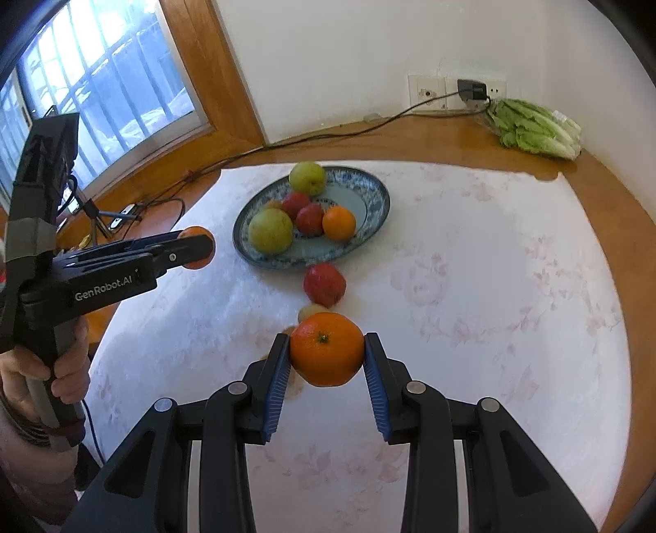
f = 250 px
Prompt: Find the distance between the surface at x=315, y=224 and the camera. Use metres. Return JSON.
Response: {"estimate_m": 0.239}

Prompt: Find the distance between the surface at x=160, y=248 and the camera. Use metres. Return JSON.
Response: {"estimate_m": 0.131}

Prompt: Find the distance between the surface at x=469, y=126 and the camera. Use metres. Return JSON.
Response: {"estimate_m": 0.386}

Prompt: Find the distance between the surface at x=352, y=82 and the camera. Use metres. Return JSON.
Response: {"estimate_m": 0.409}

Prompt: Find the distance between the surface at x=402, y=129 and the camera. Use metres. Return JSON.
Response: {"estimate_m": 0.415}

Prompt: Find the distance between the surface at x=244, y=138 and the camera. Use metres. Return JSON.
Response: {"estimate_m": 0.466}

